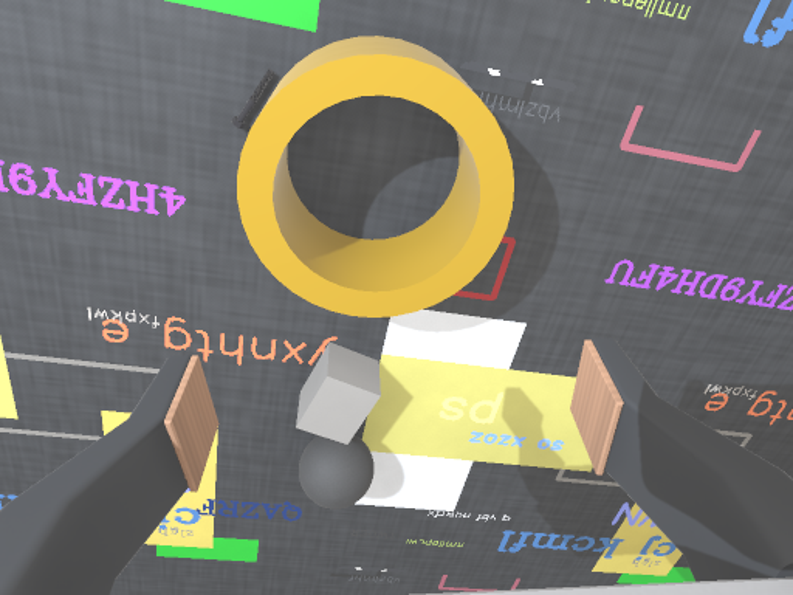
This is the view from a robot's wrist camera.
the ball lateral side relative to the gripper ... left
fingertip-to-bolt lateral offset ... 5 centimeters to the left
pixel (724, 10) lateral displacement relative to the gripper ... 14 centimeters to the right
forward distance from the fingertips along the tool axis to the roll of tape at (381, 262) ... 13 centimeters
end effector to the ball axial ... 11 centimeters
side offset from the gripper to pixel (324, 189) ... 3 centimeters to the left
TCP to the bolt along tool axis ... 15 centimeters
